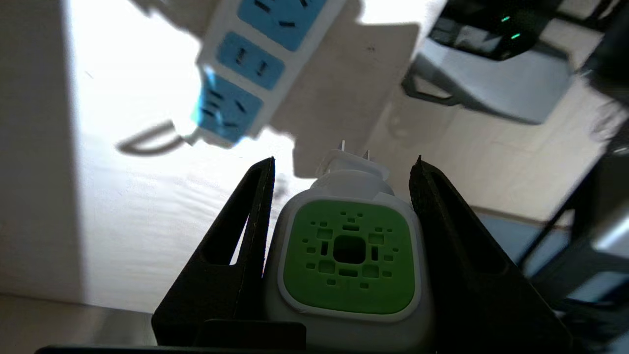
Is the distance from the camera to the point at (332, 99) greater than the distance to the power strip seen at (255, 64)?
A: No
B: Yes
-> B
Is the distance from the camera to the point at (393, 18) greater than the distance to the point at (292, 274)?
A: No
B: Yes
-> B
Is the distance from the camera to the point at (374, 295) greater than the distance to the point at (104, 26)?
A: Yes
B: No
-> B
